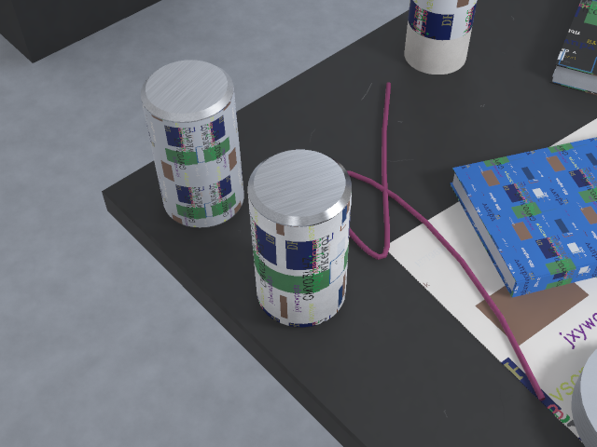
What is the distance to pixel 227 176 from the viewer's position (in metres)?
0.60

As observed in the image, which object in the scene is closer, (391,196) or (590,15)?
(391,196)

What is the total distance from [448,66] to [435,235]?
0.668ft

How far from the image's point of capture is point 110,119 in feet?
6.57

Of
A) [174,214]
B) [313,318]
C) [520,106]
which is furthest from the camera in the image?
[520,106]

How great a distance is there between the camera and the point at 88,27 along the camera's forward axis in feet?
7.23

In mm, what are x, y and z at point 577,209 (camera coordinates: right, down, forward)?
(217, -11, 620)

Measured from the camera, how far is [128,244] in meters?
1.74

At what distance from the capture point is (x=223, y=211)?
627 mm

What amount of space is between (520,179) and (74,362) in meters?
1.14

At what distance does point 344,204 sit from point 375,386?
0.14m

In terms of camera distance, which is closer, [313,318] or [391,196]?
[313,318]

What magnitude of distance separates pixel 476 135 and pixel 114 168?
133.2 cm

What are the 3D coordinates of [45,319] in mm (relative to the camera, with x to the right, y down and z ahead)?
(-514, 196, 1619)

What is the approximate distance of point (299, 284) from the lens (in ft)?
1.74

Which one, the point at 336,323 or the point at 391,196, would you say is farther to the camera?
the point at 391,196

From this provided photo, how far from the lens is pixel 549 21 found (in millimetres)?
808

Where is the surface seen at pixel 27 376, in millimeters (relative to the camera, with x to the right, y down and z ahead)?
(-522, 295, 1536)

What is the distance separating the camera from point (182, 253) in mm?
622

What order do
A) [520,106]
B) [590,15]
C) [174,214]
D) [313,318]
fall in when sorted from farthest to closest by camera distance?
[590,15] > [520,106] > [174,214] > [313,318]

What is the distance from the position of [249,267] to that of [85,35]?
178.2 cm

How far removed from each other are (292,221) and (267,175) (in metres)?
0.04

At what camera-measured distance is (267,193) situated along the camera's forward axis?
497 millimetres
